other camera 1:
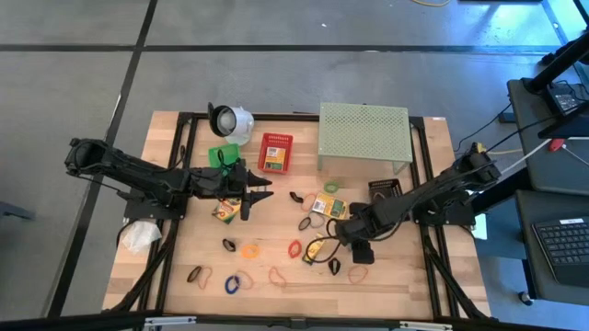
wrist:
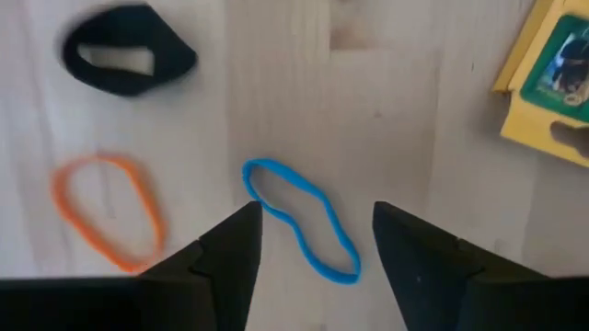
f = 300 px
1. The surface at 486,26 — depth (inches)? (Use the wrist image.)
Close to 4.8 inches.
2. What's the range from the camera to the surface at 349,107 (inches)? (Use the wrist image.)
Somewhere near 5.3 inches.
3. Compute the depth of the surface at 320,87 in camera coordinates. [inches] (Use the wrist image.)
Maybe 5.3 inches.
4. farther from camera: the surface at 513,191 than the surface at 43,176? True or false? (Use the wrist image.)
False.
